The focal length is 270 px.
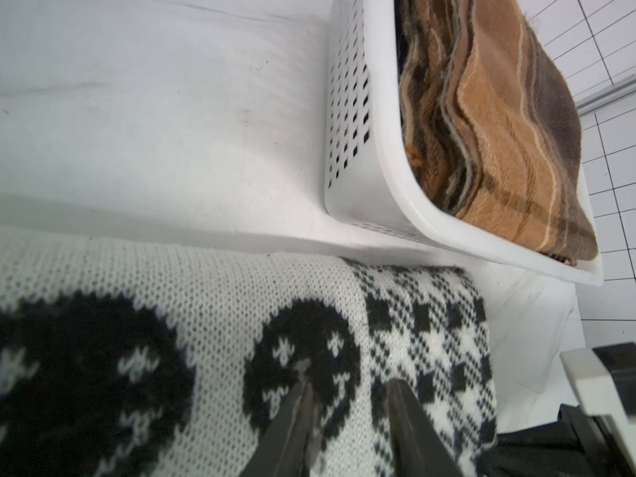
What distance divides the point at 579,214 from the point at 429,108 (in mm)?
189

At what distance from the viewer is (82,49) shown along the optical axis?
0.141 meters

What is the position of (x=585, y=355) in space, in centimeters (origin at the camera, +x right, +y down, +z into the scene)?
(19.4, 7.9, 17.9)

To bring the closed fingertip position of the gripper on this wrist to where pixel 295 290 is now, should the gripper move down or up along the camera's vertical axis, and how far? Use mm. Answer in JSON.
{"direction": "up", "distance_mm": 22}

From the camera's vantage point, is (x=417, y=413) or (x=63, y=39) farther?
(x=63, y=39)

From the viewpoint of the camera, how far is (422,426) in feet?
0.220

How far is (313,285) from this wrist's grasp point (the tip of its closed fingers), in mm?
68

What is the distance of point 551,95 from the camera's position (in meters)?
0.257

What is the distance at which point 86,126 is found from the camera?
0.137 m

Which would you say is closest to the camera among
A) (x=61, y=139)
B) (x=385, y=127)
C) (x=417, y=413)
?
(x=417, y=413)

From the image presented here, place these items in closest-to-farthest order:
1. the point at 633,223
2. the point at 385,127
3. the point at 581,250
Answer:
1. the point at 385,127
2. the point at 581,250
3. the point at 633,223

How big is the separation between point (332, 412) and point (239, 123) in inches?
6.83

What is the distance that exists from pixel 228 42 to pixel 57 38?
8.8 cm

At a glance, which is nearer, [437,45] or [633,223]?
[437,45]

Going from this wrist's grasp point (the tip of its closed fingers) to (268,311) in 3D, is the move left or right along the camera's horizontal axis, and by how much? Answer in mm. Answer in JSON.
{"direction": "left", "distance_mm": 33}

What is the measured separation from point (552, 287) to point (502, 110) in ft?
1.642

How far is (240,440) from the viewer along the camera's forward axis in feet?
0.407

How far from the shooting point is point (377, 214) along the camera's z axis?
6.40 inches

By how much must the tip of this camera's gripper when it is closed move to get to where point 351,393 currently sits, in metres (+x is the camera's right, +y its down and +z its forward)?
(0.012, 0.032, 0.055)

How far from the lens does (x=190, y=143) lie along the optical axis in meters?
0.162

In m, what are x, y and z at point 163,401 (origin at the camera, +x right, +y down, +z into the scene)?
(-0.063, 0.062, 0.115)

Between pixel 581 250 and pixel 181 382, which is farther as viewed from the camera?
pixel 581 250

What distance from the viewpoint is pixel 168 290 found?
0.126 meters

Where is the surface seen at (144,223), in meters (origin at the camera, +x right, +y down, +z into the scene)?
(-0.087, -0.007, 0.142)

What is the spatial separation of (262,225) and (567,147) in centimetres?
33.2

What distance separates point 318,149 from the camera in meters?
0.215

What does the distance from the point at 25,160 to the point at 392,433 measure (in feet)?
0.574
